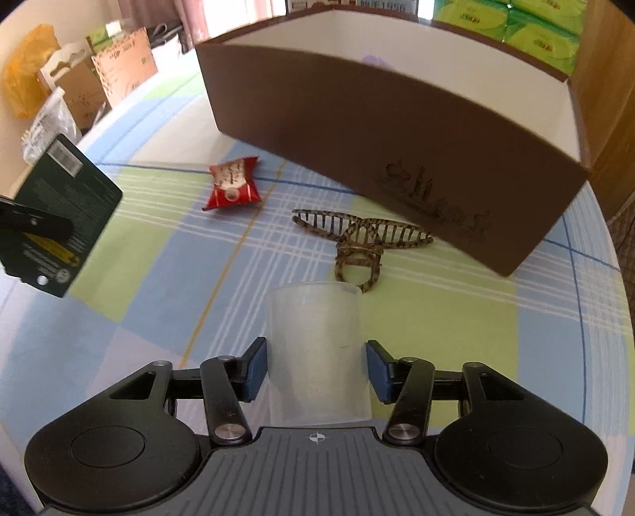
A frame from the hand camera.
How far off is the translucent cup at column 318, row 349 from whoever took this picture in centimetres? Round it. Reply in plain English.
Measured from the camera, the translucent cup at column 318, row 349 is 12 centimetres away.
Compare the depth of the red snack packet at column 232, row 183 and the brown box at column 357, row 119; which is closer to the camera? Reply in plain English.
When the red snack packet at column 232, row 183 and the brown box at column 357, row 119 are compared by distance to the camera, the closer is the brown box.
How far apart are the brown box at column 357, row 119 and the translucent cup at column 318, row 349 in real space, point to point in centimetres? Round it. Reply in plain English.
Measured point to point, the brown box at column 357, row 119 and the translucent cup at column 318, row 349 are 16 centimetres apart.
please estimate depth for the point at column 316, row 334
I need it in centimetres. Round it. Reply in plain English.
The camera is separated from the point at column 316, row 334 by 13 centimetres.
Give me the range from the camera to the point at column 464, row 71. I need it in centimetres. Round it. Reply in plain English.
From the lens, the point at column 464, row 71 is about 28 centimetres away.
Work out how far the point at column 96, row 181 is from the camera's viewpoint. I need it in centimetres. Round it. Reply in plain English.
The photo places the point at column 96, row 181 at a depth of 19 centimetres.
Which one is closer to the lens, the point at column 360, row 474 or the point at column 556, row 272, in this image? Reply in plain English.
In the comparison between the point at column 360, row 474 and the point at column 556, row 272, the closer to the camera is the point at column 360, row 474.
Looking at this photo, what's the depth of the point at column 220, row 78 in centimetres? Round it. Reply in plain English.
Seen from the camera, the point at column 220, row 78 lies at a depth of 23 centimetres.
